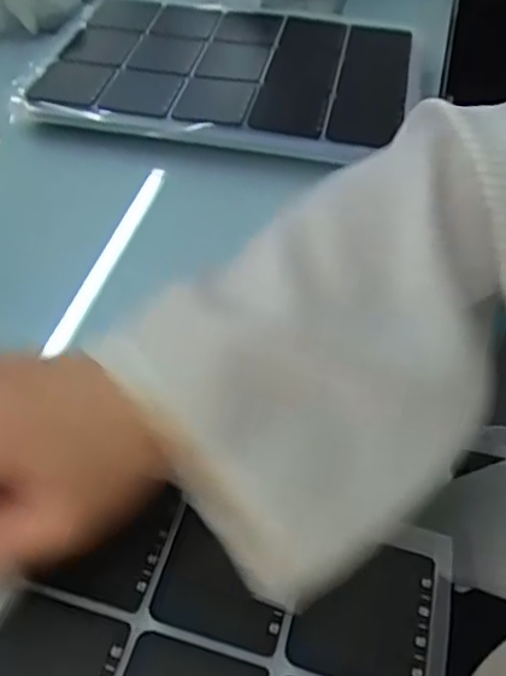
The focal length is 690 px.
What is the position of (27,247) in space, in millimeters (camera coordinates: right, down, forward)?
(-467, -187, 1408)

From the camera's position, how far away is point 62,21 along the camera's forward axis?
58.0cm

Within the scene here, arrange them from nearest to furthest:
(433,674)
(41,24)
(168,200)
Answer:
1. (433,674)
2. (168,200)
3. (41,24)

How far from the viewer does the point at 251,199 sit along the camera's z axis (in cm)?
49.1

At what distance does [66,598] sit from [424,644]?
0.443 feet

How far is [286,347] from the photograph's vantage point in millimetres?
257

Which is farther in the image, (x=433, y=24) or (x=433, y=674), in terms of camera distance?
(x=433, y=24)

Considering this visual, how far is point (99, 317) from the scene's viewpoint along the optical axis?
60.0 cm

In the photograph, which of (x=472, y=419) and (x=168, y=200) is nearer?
(x=472, y=419)

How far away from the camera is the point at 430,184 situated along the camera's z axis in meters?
0.311

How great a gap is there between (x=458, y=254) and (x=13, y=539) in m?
0.217

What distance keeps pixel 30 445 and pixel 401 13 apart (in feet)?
2.227

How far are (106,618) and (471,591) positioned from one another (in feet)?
0.734

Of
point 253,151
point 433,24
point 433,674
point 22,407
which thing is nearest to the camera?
point 22,407

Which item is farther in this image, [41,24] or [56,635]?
[41,24]

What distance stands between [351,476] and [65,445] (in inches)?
4.19

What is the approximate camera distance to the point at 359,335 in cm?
27.8

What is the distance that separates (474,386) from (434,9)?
563 millimetres

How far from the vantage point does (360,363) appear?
271 mm

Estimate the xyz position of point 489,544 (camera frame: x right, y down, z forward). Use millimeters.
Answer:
(130, 113, 392)

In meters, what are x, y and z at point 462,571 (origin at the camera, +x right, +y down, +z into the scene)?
(0.118, 0.132, 0.403)

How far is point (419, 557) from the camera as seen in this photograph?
11.23 inches

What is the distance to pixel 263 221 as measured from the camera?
50.6cm
